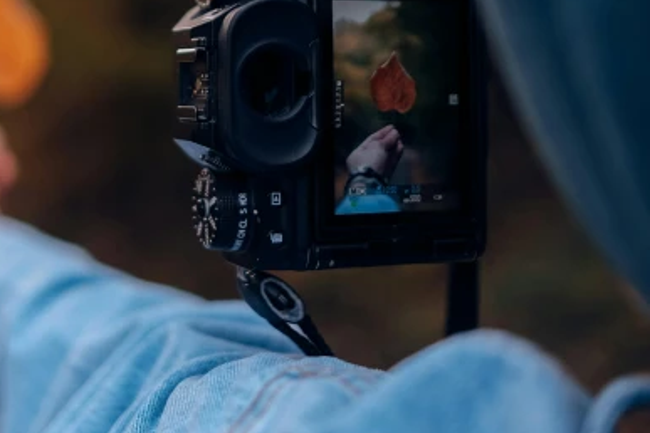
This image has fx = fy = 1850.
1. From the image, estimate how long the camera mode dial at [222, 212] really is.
2.3 centimetres.
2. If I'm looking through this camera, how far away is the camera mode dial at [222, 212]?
50.7 centimetres.
